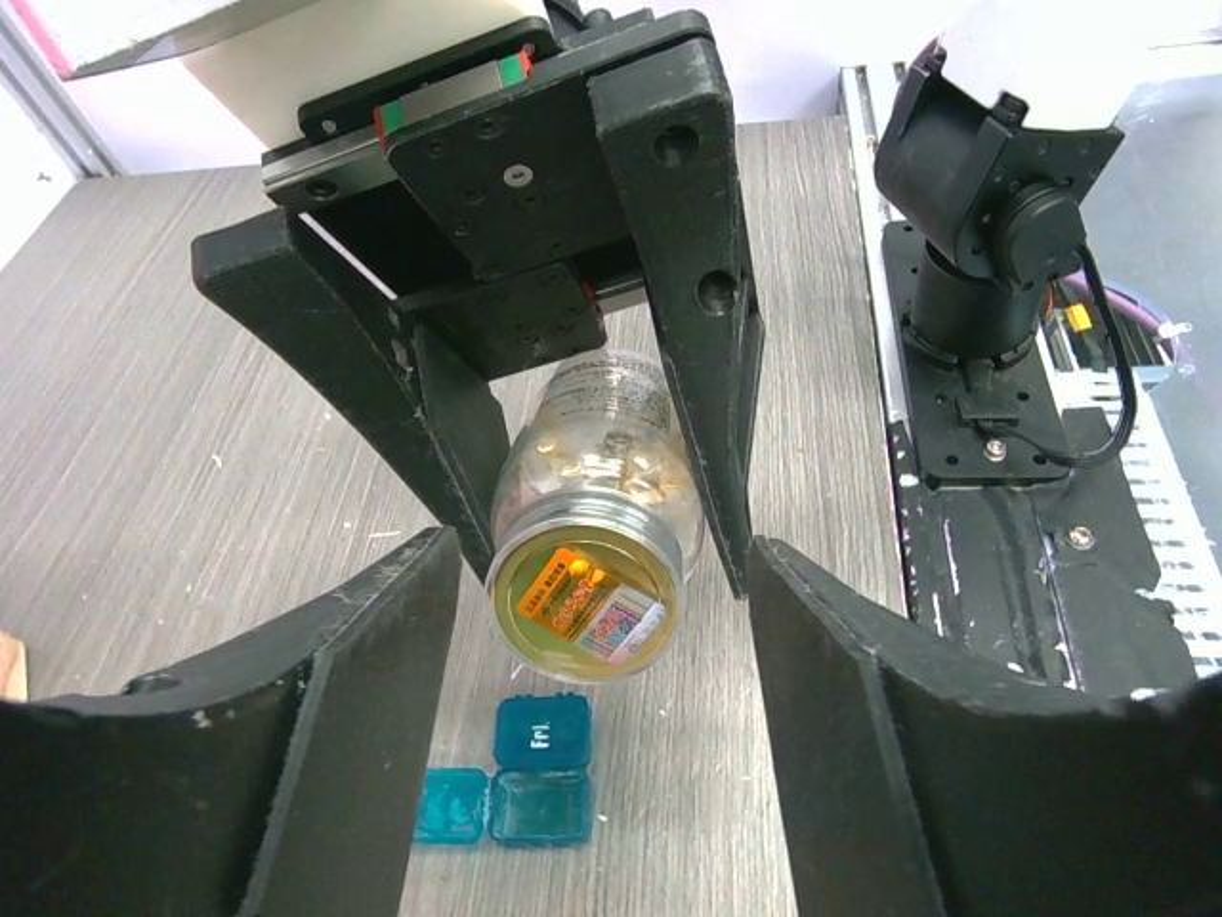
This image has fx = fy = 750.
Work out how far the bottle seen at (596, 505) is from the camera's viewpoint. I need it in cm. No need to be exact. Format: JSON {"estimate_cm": 15}
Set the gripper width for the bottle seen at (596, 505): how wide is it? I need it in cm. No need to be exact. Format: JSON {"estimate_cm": 5}
